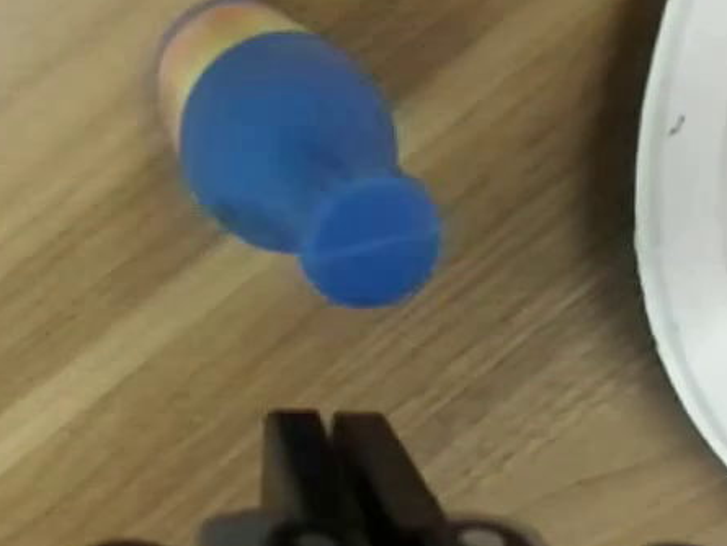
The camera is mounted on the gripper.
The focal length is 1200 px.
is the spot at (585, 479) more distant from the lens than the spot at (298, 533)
yep

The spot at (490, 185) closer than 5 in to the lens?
nope

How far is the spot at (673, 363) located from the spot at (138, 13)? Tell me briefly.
The distance from the spot at (673, 363) to the spot at (138, 13) is 5.1 in.

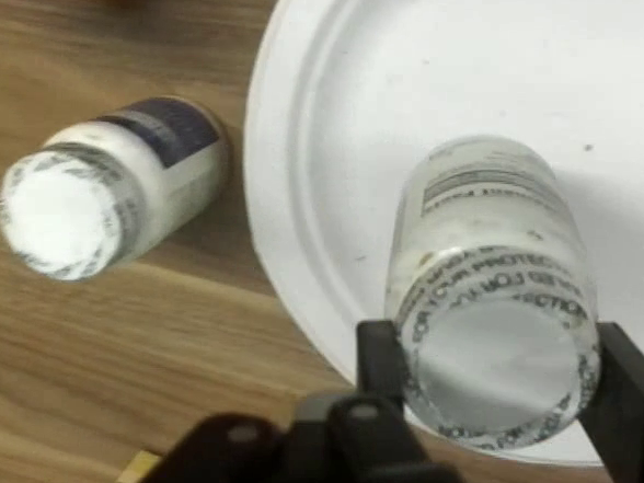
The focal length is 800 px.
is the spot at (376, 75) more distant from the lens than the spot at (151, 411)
nope

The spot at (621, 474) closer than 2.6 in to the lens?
nope

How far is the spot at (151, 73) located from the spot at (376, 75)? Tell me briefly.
The distance from the spot at (151, 73) to the spot at (376, 75) is 3.6 in.

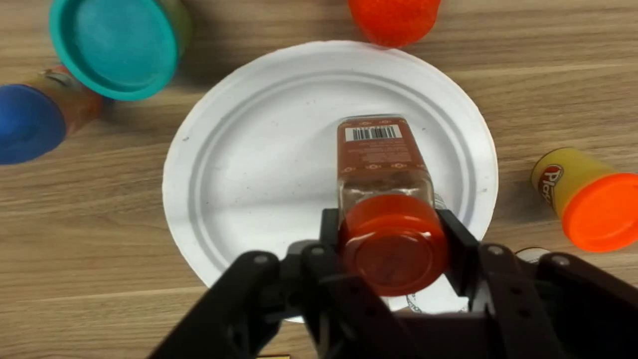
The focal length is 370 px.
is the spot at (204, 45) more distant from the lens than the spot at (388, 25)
yep

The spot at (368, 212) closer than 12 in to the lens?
yep

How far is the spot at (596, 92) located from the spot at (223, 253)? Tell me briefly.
The distance from the spot at (596, 92) to the spot at (223, 253) is 10.6 in.

